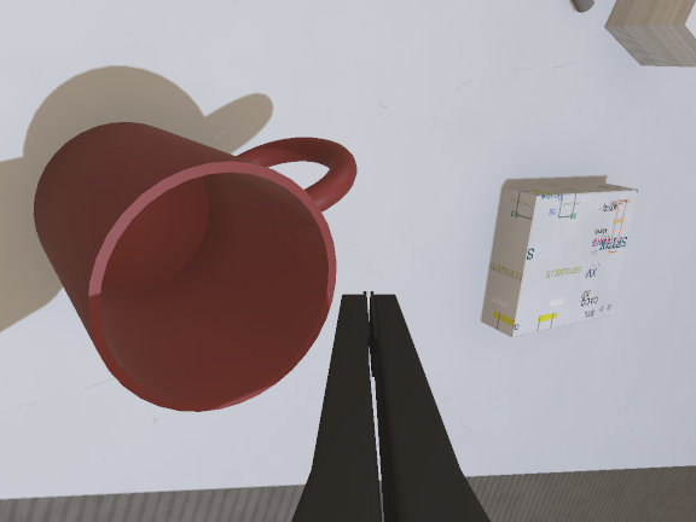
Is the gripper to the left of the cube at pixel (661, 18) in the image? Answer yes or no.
Yes.
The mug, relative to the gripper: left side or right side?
Left.
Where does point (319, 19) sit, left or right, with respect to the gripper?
Left.
